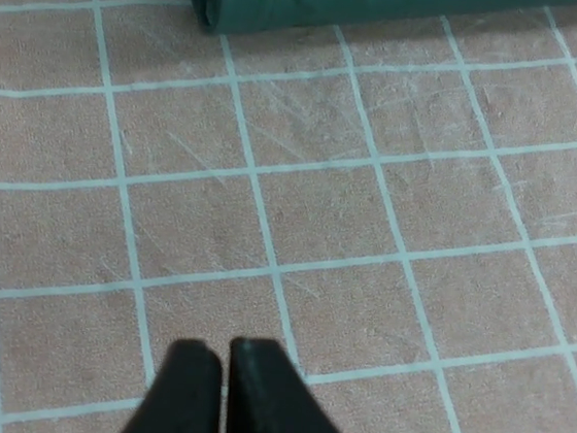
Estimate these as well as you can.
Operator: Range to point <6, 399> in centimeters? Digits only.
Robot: 28.1
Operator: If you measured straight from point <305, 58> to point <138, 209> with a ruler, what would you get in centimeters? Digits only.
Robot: 9.7
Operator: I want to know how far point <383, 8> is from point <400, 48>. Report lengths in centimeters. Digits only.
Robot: 2.2
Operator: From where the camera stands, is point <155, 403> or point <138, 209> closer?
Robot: point <155, 403>
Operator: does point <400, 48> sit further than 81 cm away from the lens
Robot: No.
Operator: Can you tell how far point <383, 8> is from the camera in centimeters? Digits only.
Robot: 36.4
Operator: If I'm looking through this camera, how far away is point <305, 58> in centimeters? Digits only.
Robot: 36.8
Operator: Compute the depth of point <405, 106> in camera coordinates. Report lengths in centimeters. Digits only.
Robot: 36.8
